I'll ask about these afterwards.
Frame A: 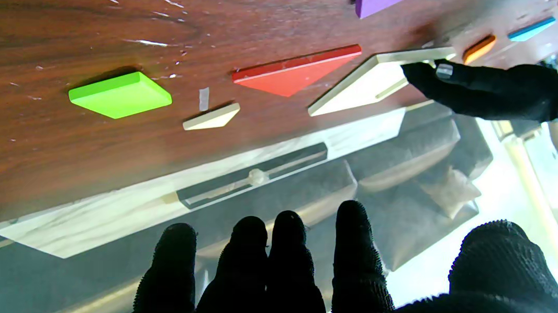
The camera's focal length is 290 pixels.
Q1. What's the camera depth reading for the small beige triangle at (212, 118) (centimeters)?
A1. ~32.4 centimetres

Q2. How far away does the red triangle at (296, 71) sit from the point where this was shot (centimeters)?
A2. ~26.7 centimetres

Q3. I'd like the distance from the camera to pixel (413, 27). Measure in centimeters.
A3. ~28.1 centimetres

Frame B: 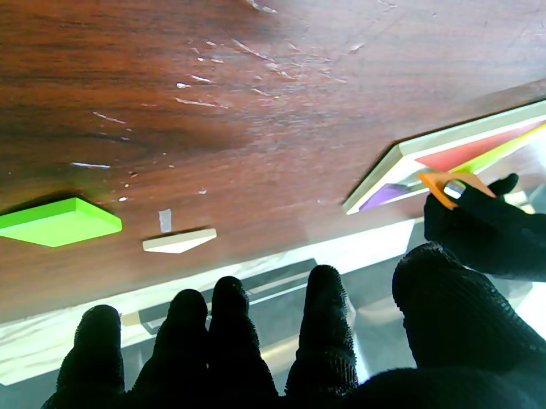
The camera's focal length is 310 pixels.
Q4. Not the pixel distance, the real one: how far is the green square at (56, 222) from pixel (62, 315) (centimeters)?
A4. ~45.7 centimetres

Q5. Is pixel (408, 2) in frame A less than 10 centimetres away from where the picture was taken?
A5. no

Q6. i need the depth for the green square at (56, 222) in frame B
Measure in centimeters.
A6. ~15.7 centimetres

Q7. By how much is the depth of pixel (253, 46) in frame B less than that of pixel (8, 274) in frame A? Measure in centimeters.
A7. 40.2 centimetres

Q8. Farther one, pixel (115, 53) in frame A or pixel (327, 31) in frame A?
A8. pixel (327, 31) in frame A

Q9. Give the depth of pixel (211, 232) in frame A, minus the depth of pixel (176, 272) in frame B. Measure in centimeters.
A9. 12.0 centimetres

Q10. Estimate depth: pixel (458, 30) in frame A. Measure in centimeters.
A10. ~33.2 centimetres

